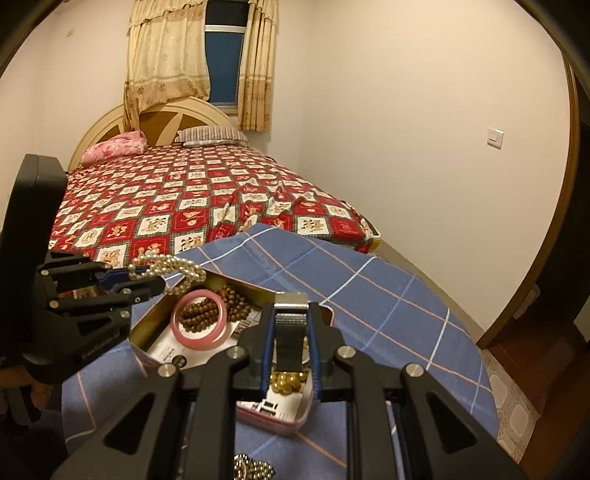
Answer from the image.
**Question:** Camera distance of the red patterned quilt at <184, 199>?
A: 188mm B: 602mm C: 1077mm D: 337mm
**Answer:** B: 602mm

**Question:** Camera distance of point <172, 170>?
A: 484mm B: 964mm C: 343mm D: 683mm
**Answer:** B: 964mm

**Question:** Camera distance of the pink-rimmed metal tin at <147, 328>?
A: 221mm B: 116mm C: 61mm D: 32mm
**Answer:** A: 221mm

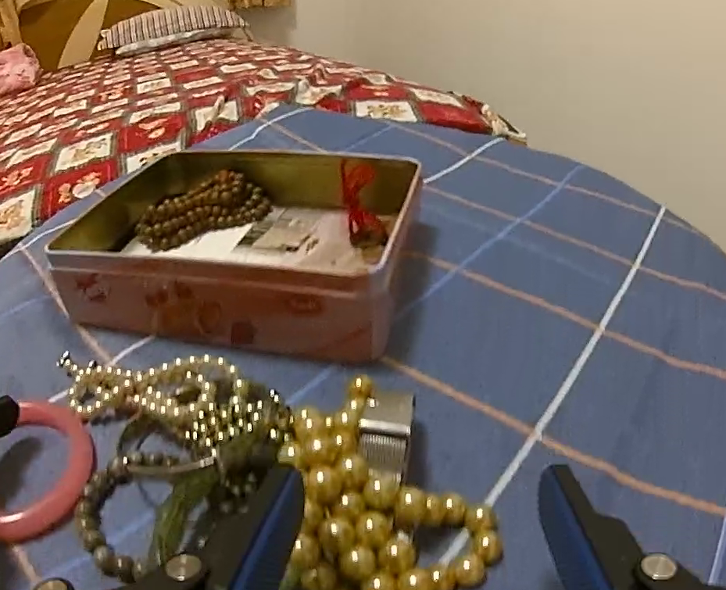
**Question:** Camera distance of point <296, 258>?
A: 299mm B: 138mm
**Answer:** A: 299mm

**Question:** Camera distance of the tablecloth at <587, 327>?
A: 242mm B: 131mm
**Answer:** A: 242mm

**Question:** Camera distance of point <551, 85>?
A: 2296mm B: 5631mm C: 3596mm D: 1466mm
**Answer:** D: 1466mm

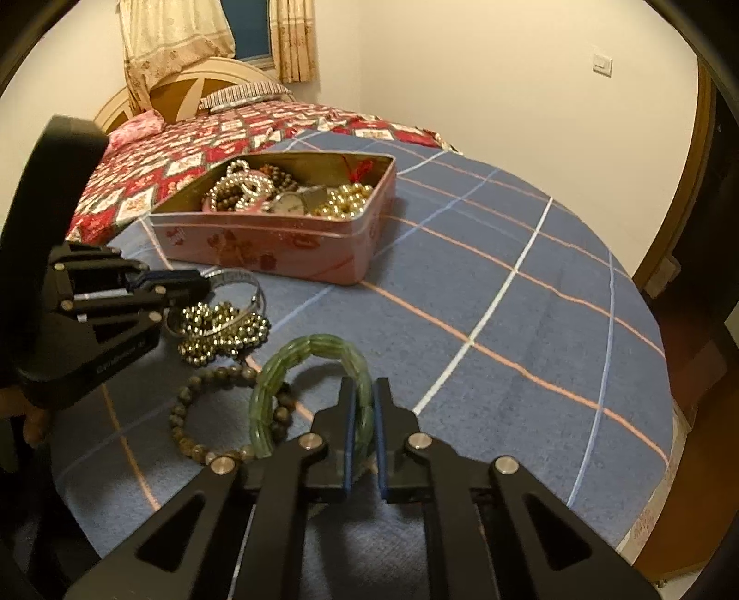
**Question:** Camera distance of the pink tin box at <277, 249>?
A: 180mm B: 263mm
**Answer:** A: 180mm

**Question:** Camera distance of point <321, 297>?
A: 182mm B: 23mm C: 92mm D: 46mm
**Answer:** A: 182mm

**Question:** Camera distance of point <537, 265>?
A: 134mm B: 88mm C: 57mm D: 206mm
**Answer:** D: 206mm

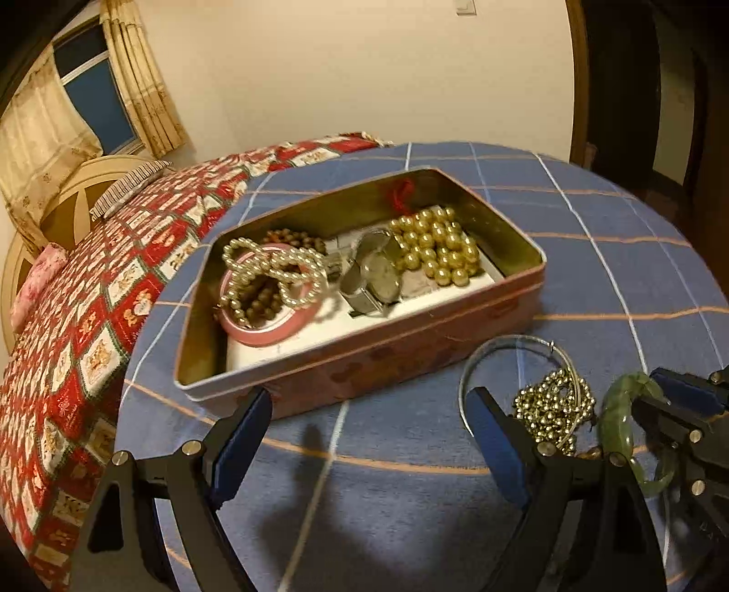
**Question:** Camera distance of the tin at <364, 359>?
A: 121mm B: 236mm C: 32mm D: 62mm
**Answer:** A: 121mm

**Question:** Camera distance of the red tassel at <401, 195>?
A: 535mm B: 344mm C: 221mm
**Answer:** C: 221mm

**Question:** Camera distance of the watch at <377, 273>?
A: 700mm B: 344mm C: 1424mm D: 169mm
**Answer:** D: 169mm

